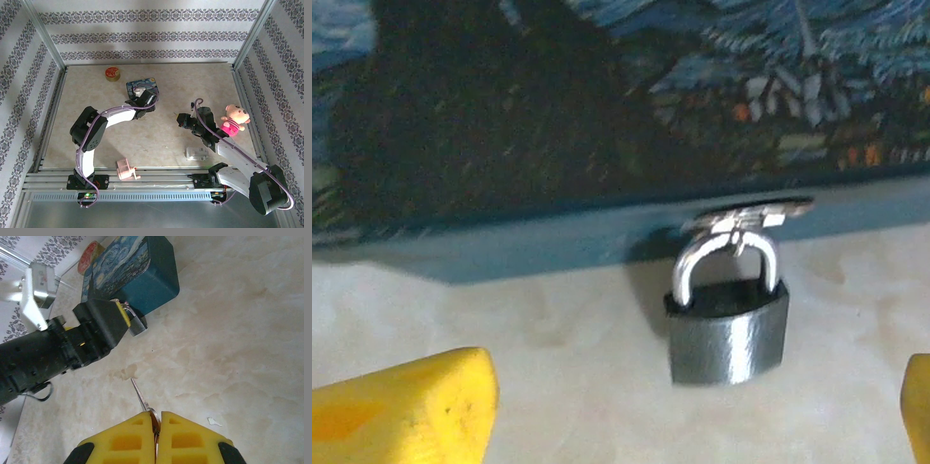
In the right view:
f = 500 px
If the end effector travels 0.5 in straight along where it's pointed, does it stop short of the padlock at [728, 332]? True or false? True.
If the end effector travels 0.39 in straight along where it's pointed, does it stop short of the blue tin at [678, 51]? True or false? True.
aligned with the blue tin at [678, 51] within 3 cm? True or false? False.
